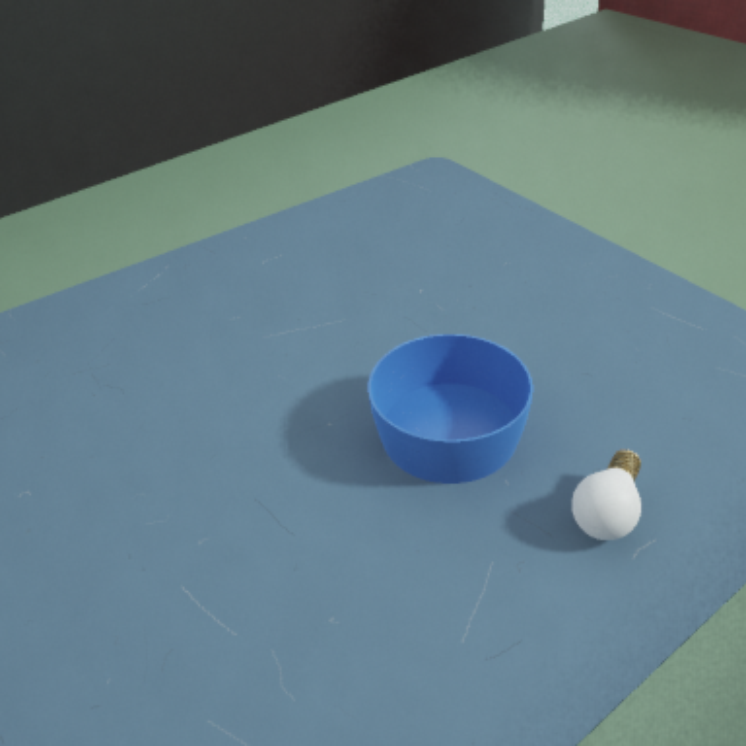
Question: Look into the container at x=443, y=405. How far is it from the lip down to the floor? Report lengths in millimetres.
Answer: 30

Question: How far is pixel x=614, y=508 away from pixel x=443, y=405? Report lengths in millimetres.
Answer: 118

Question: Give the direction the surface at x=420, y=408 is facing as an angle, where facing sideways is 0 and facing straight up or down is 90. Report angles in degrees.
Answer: 90

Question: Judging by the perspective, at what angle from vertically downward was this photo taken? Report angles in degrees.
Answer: 50

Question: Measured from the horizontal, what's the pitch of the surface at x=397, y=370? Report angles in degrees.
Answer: 83

